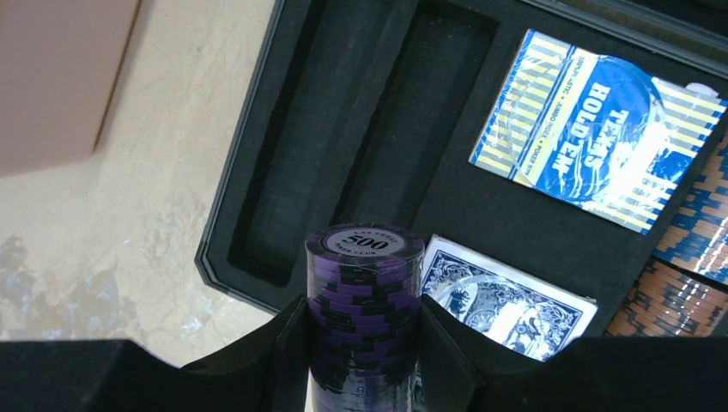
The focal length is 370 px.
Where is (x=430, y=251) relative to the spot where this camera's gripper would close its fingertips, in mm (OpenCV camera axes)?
(33, -15, 46)

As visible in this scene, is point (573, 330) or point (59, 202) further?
point (59, 202)

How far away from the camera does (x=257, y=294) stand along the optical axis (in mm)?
219

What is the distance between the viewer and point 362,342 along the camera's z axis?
0.358ft

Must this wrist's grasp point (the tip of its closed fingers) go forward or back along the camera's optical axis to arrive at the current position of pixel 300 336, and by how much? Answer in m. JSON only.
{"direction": "back", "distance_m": 0.035}

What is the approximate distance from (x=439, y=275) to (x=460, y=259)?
13 mm

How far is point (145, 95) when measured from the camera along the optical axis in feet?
0.856

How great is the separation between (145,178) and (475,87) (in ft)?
0.783

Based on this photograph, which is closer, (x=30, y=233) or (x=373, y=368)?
(x=373, y=368)

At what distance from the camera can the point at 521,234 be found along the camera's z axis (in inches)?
7.48

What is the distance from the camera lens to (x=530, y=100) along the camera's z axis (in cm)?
17.0

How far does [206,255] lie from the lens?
0.220m

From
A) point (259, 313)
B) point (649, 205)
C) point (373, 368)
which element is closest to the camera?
point (373, 368)

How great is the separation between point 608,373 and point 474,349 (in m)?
0.050

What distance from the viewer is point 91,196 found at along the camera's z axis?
0.926ft

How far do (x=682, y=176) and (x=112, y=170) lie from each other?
1.153 ft

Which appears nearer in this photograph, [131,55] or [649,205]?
[649,205]

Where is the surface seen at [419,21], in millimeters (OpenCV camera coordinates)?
(26, -101, 198)

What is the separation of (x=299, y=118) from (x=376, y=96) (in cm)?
5.4

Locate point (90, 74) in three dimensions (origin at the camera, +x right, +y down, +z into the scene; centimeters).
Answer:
(-17.5, -8.5, 23.0)

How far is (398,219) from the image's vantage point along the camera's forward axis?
0.709ft

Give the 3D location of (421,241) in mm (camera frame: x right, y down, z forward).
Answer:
(16, 10, 121)

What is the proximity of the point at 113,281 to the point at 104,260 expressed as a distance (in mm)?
18

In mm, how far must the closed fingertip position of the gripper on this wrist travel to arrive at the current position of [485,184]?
88

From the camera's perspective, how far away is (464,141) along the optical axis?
0.186m

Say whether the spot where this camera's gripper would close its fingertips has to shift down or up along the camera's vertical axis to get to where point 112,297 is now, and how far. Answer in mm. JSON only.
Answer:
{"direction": "down", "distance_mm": 34}

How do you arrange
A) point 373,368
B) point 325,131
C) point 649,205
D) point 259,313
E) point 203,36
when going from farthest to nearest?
point 259,313
point 203,36
point 325,131
point 649,205
point 373,368
